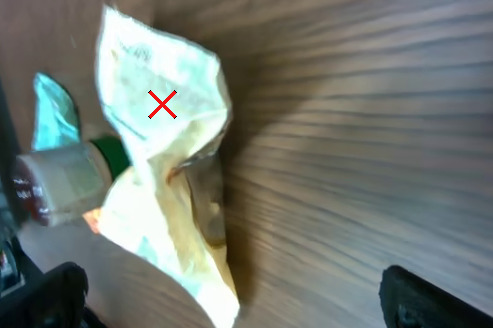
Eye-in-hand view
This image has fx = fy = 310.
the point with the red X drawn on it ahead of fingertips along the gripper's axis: 6.9 centimetres.
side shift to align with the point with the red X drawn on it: Left by 3.6 centimetres.
